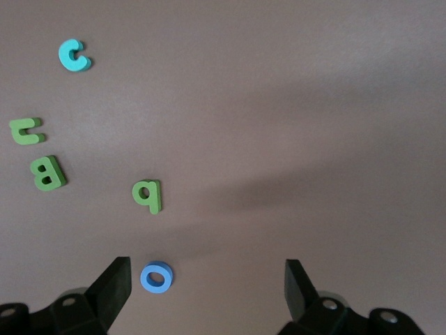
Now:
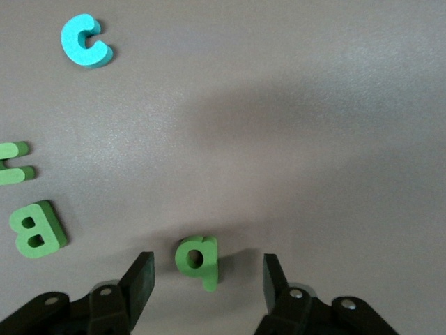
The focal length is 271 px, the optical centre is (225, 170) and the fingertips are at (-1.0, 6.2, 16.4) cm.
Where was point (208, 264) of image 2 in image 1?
[153, 196]
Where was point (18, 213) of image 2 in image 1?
[35, 162]
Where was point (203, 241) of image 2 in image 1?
[149, 181]
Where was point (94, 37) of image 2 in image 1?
[79, 52]
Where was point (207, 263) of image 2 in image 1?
[152, 196]
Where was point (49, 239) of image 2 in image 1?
[55, 180]
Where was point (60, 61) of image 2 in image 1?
[58, 68]
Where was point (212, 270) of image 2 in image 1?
[155, 200]
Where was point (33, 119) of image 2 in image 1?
[42, 103]
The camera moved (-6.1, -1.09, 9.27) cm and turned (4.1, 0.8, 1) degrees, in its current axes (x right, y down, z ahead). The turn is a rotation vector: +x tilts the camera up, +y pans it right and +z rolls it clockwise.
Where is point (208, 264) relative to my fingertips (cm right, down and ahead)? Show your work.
Same point in image 1: (153, 196)
Lens distortion: small
Corrected for the turn = (153, 196) rotated by (-4.1, -0.8, -1) degrees = (149, 217)
Parallax in x = 149 - 208 = -59 px
Pixels from centre = 149 - 225 = -76 px
Depth = (focal length × move right - pixels from centre × move ahead) / parallax = (271 × (-6.1) - (-76) × 9.27) / (-59) = (-1653.1 - (-704.52)) / (-59) = -948.58 / (-59) = 16.1 cm
Right of the camera = (x - centre x) × depth / focal length = (208 - 225) × 16.1 / 271 = -1.0 cm
Down from the camera = (y - centre y) × depth / focal length = (264 - 170) × 16.1 / 271 = 5.6 cm
Offset = (right, down, depth) - fingertips = (-1.0, 5.6, 16.1) - (-1.0, 6.2, 16.4) = (0.0, -0.6, -0.3) cm
Between the fingers? yes
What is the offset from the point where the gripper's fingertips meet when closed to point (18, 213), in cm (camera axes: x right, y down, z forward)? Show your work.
Same point in image 1: (35, 162)
Lens distortion: small
Corrected for the turn = (35, 162) rotated by (-4.1, -0.8, -1) degrees = (29, 185)
Parallax in y = 185 - 213 = -28 px
Pixels from centre = 185 - 170 = 15 px
Depth = (focal length × move down - pixels from centre × move ahead) / parallax = (271 × (-1.09) - 15 × 9.27) / (-28) = (-295.39 - 139.05) / (-28) = -434.44 / (-28) = 15.5 cm
Right of the camera ≈ -12.0 cm
Down from the camera ≈ 2.5 cm
Offset = (right, down, depth) - fingertips = (-12.0, 2.5, 15.5) - (-1.0, 6.2, 16.4) = (-11.0, -3.7, -0.9) cm
Between the fingers? no
